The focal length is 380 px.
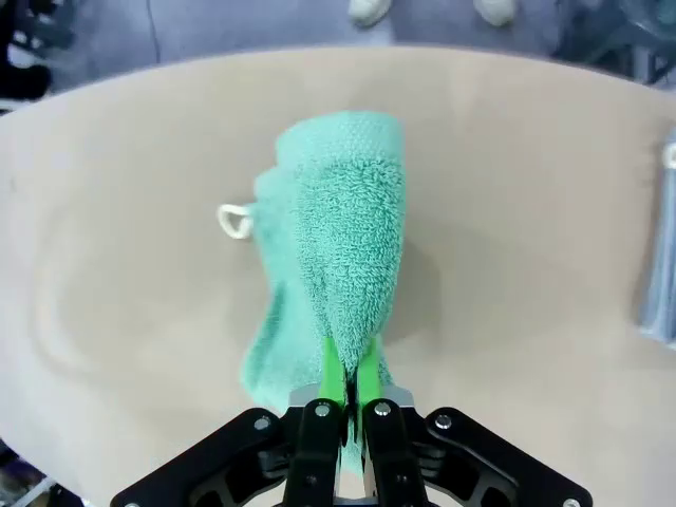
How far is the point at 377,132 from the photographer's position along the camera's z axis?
0.16 m

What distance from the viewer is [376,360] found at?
0.423 feet

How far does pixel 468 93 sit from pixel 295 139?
0.15 m

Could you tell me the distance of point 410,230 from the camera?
27.2cm

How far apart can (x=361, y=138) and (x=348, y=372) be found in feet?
0.31

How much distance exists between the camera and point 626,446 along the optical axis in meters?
0.26

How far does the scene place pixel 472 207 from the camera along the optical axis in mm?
259

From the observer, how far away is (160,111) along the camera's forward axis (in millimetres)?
299

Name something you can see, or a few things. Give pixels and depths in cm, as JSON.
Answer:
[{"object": "green towel", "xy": [335, 264], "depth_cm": 13.9}]

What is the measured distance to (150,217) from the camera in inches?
12.49

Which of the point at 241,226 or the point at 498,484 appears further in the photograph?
the point at 241,226

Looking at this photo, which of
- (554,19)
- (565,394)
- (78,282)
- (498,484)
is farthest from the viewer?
(554,19)

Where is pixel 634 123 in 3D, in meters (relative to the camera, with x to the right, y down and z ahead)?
(0.227, -0.107, 0.218)

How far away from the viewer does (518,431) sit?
279mm

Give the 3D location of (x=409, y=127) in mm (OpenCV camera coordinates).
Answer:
(50, -96, 259)

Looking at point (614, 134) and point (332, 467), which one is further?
point (614, 134)

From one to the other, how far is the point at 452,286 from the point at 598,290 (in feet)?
0.39

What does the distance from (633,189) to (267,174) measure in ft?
0.94
